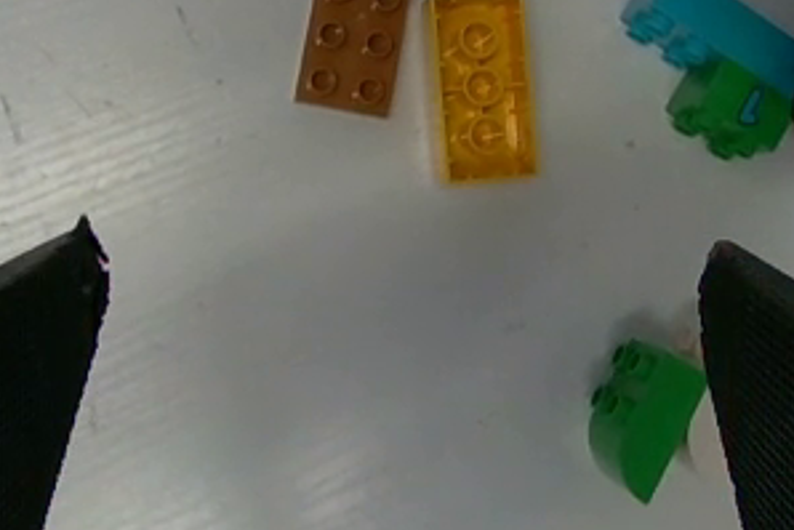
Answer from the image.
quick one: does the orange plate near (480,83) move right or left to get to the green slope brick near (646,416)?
Right.
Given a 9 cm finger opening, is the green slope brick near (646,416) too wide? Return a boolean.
False
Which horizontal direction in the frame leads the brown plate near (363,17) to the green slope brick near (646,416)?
Right.
